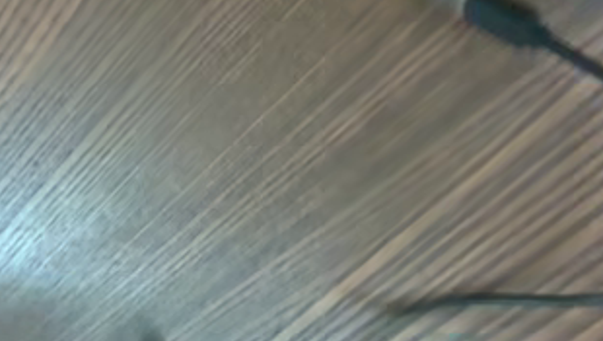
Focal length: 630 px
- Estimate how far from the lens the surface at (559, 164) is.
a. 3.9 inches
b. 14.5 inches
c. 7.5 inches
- c. 7.5 inches
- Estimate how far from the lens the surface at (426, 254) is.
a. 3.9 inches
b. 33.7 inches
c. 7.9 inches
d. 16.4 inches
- c. 7.9 inches
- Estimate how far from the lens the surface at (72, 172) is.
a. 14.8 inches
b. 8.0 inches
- b. 8.0 inches
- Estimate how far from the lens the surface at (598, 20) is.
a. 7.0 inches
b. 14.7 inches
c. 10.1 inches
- a. 7.0 inches
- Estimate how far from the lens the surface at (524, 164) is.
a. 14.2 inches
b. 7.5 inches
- b. 7.5 inches
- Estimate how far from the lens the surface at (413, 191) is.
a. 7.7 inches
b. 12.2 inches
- a. 7.7 inches
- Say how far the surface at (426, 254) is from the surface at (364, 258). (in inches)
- 0.7 inches.
